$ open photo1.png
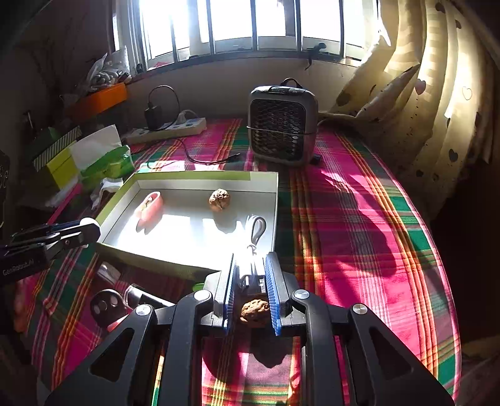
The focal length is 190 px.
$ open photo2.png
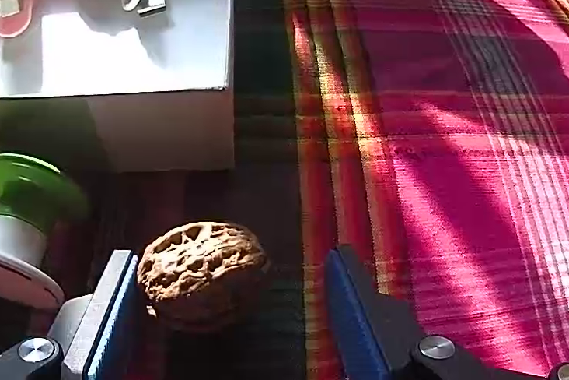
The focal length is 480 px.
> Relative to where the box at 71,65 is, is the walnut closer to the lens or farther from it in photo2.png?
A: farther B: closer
B: closer
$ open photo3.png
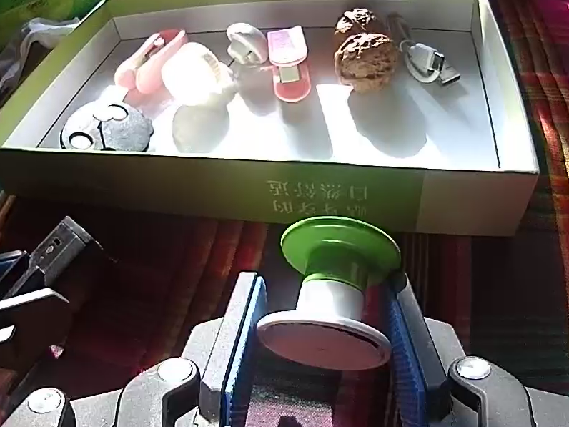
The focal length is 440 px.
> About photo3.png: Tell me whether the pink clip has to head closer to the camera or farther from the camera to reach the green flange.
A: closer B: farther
A: closer
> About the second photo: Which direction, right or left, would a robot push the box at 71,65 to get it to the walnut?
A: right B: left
A: right
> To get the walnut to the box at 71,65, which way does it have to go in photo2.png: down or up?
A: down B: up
B: up
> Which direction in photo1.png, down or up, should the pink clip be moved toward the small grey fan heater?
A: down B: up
B: up
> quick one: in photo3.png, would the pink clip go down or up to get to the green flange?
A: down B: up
A: down
